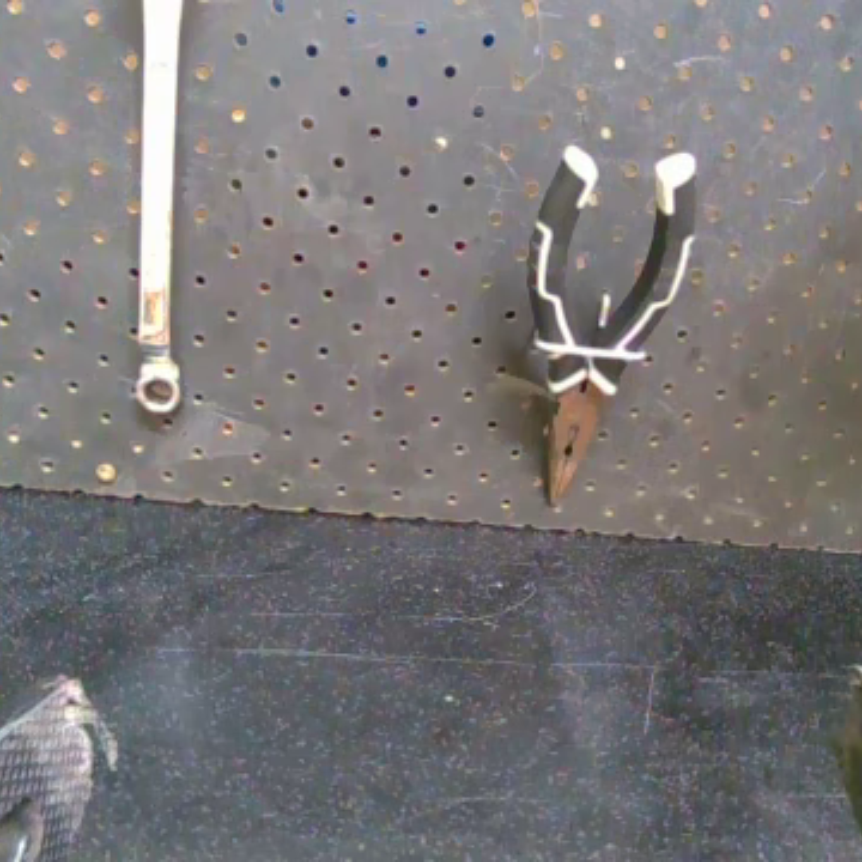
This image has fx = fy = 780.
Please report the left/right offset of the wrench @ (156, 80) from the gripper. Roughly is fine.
5 in left or so.
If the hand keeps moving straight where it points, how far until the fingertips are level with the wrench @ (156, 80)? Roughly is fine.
Around 10 in to go.
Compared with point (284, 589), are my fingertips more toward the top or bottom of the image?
The fingertips are nearer the bottom of the image than point (284, 589).
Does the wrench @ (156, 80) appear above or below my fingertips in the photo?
In the photo, the wrench @ (156, 80) is above the fingertips.
